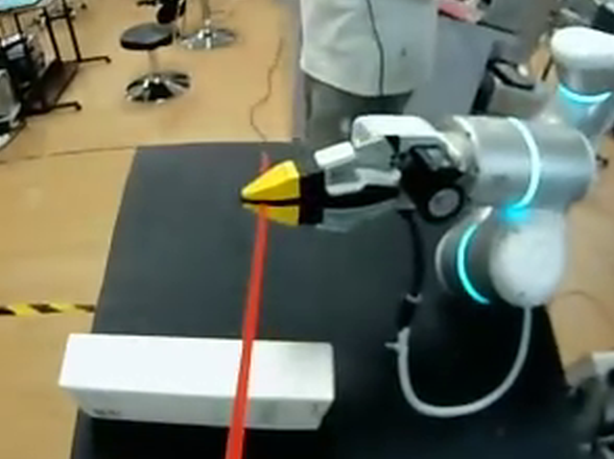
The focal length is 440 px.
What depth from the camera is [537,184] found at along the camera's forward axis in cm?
42.2

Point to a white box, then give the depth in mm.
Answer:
(197, 380), 396 mm

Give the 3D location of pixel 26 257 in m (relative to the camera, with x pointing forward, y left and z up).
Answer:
(1.524, 1.116, -0.069)

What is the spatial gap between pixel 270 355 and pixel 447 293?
33.3 centimetres

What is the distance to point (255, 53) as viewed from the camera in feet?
9.035

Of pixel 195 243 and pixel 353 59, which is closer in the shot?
pixel 195 243

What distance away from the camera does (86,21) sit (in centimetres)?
321.3

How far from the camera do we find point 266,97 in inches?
93.48

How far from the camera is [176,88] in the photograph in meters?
2.337

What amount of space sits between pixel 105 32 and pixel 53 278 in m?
2.427

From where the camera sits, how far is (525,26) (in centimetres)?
204.4

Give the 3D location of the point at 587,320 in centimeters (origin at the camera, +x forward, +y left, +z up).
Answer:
(165.0, -126.1, -31.2)

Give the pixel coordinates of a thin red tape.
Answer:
[245, 364]

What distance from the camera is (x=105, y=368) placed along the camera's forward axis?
0.391 m

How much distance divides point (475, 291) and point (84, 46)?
3285 mm

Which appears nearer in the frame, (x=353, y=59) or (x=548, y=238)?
(x=548, y=238)

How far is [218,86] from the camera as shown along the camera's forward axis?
2.424 m

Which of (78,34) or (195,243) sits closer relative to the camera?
(195,243)

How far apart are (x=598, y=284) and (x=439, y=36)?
51.65 inches
